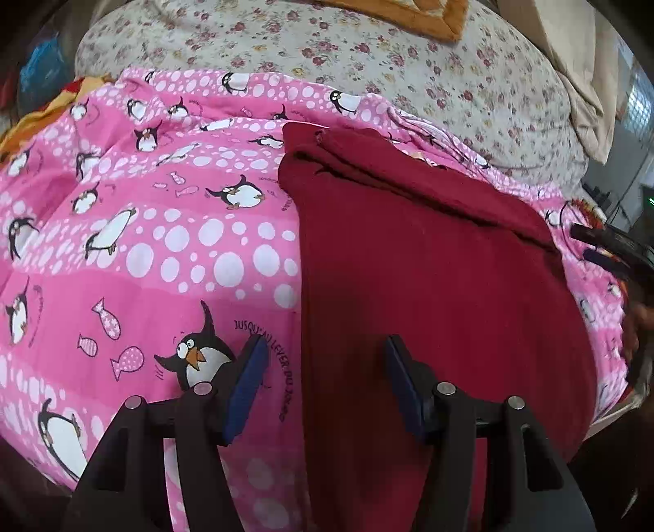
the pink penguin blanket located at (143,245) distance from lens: 130 millimeters.
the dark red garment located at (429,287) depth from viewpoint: 162 millimeters.
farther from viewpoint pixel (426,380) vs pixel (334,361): Pixel (334,361).
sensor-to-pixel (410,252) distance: 178 millimeters.
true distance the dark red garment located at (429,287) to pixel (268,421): 130 millimeters.
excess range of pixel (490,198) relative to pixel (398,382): 178 millimeters.
